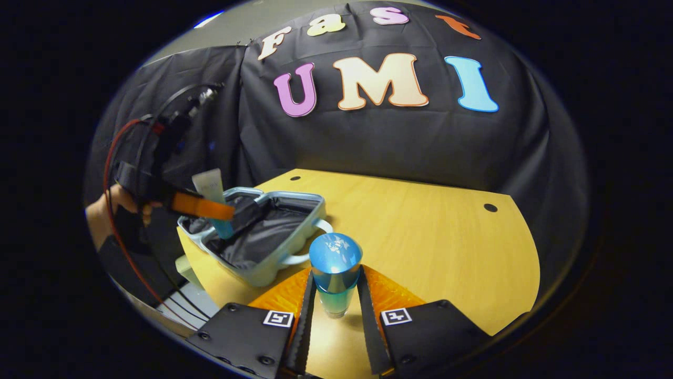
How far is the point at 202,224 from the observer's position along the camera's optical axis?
1.635 ft

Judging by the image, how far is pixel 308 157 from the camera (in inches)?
35.30

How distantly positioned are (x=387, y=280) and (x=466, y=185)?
0.712 meters

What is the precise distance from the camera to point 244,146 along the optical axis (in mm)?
988

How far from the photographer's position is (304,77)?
24.94 inches

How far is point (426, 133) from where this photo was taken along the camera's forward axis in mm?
559

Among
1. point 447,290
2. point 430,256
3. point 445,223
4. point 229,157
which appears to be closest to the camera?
point 447,290

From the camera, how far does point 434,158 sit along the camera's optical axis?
59.5 cm

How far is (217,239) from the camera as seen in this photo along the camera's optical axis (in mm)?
349

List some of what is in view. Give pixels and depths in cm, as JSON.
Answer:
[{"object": "counter", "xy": [420, 231], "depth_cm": 40.5}, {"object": "small bottle", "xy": [335, 273], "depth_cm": 9.3}, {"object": "suitcase", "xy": [273, 263], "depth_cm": 28.6}]

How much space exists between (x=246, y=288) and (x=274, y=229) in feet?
0.716

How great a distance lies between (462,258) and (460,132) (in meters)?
0.514

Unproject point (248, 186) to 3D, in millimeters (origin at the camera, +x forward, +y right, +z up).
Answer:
(1095, -635, 58)

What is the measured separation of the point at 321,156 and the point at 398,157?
1.280 feet

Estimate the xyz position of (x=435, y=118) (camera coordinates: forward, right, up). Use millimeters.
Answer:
(510, 377, 327)

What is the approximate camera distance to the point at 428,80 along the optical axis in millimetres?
439

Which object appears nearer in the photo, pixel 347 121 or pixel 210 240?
pixel 210 240

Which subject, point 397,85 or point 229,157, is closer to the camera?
point 397,85
